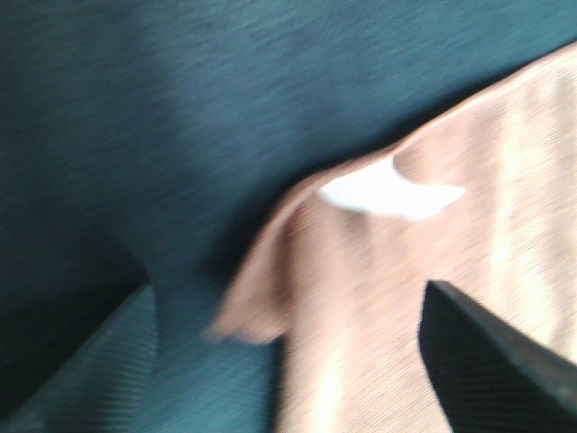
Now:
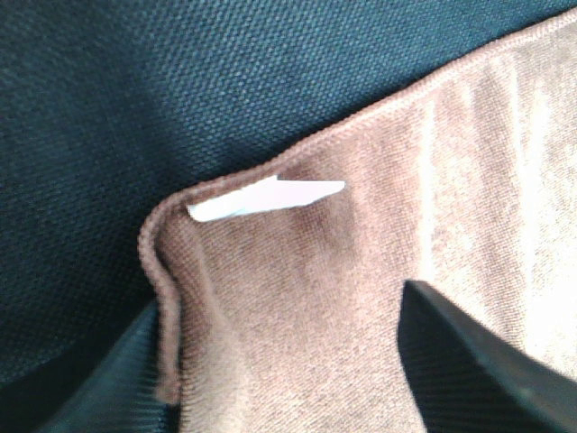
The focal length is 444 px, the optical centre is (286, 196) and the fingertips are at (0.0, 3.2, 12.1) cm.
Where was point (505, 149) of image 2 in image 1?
[573, 144]
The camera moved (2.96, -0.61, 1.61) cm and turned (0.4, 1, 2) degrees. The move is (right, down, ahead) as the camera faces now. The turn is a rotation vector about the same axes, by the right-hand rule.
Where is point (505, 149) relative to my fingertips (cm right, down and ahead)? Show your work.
In image 1: (573, 144)
Lens distortion: small
Without the rotation = (573, 144) rotated by (-0.4, -1, -2) degrees = (560, 138)
Disparity in x = 560 − 505 = 55 px
Pixels from centre = 560 − 286 = 274 px
Depth = (focal length × move right − pixels from centre × move ahead) / disparity = (444 × 2.96 − 274 × 1.61) / 55 = (1314.24 − 441.14) / 55 = 873.1 / 55 = 15.9 cm
Right of the camera = (x − centre x) × depth / focal length = (505 − 286) × 15.9 / 444 = 7.8 cm
Down from the camera = (y − centre y) × depth / focal length = (149 − 196) × 15.9 / 444 = -1.7 cm
From the fingertips = (right, down, depth) − fingertips = (7.8, -1.7, 15.9) − (0.0, 3.2, 12.1) = (7.8, -4.9, 3.8) cm
Between the fingers? no
